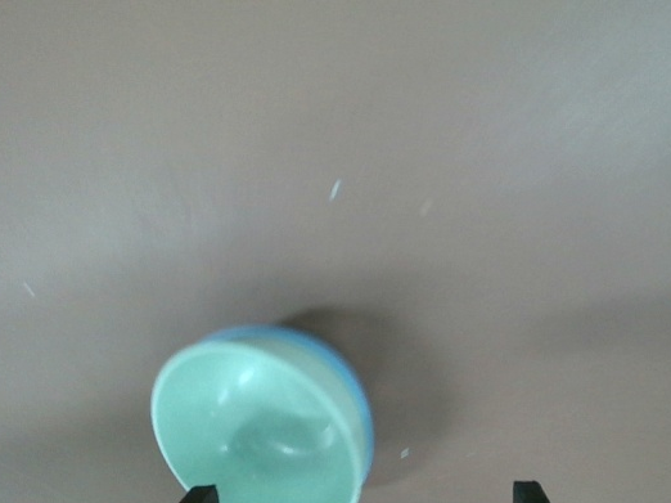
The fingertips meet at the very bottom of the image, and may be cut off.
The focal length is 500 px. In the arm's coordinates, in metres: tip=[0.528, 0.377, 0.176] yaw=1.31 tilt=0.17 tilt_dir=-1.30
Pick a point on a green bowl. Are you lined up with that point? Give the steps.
Green bowl: at (259, 439)
Spot straight below the gripper: (420, 345)
Offset right in the image ≈ -0.108 m
Offset up in the image ≈ -0.061 m
Image right, in the arm's axes = (cos(yaw), sin(yaw)) = (cos(1.31), sin(1.31)) = (0.258, 0.966)
Image up, in the arm's axes = (-sin(yaw), cos(yaw)) = (-0.966, 0.258)
Move = offset right × image right + offset up × image up = -0.108 × (0.258, 0.966) + (-0.061) × (-0.966, 0.258) = (0.031, -0.120) m
Goal = tip + move = (0.528, 0.377) + (0.031, -0.120) = (0.559, 0.257) m
Length of the move = √(0.031² + (-0.120)²) = 0.124 m
Lined up (within 0.02 m)? 0.124 ≥ 0.02, so no
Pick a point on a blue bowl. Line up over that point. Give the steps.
Blue bowl: at (350, 376)
Spot straight below the gripper: (420, 345)
Offset right in the image ≈ -0.041 m
Offset up in the image ≈ -0.011 m
Image right, in the arm's axes = (cos(yaw), sin(yaw)) = (cos(1.31), sin(1.31)) = (0.258, 0.966)
Image up, in the arm's axes = (-sin(yaw), cos(yaw)) = (-0.966, 0.258)
Move = offset right × image right + offset up × image up = -0.041 × (0.258, 0.966) + (-0.011) × (-0.966, 0.258) = (0.000, -0.042) m
Goal = tip + move = (0.528, 0.377) + (0.000, -0.042) = (0.528, 0.335) m
Length of the move = √(0.000² + (-0.042)²) = 0.042 m
Already lined up (within 0.02 m)? 0.042 ≥ 0.02, so no
